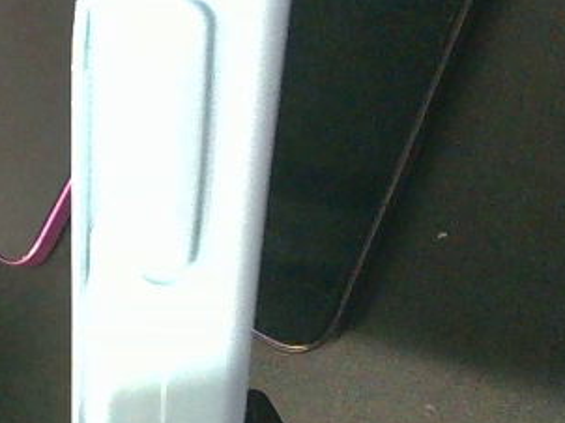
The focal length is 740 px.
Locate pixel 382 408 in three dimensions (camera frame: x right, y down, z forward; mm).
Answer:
(23, 46, 179)

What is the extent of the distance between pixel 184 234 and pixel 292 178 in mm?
137

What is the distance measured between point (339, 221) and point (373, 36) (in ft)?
0.156

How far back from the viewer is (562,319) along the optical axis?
0.552 feet

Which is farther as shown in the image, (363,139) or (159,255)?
(363,139)

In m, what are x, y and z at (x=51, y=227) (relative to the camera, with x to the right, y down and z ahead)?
(-0.071, 0.005, 0.218)

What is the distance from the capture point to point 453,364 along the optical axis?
0.175 metres

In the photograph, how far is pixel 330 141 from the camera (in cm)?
18.9

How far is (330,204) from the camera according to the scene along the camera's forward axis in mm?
187

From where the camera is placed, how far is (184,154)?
0.177ft

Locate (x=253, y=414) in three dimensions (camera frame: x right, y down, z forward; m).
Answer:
(-0.004, 0.023, 0.085)

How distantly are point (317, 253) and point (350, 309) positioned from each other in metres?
0.016

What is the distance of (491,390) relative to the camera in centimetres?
17.1

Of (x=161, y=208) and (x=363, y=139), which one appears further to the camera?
(x=363, y=139)

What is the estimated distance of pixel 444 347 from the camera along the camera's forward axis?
17.6 cm

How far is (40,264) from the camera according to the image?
0.734ft

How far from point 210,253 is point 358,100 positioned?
13.7 cm

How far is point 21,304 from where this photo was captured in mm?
225

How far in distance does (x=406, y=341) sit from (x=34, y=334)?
11.4 cm

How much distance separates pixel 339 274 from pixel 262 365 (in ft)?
0.105
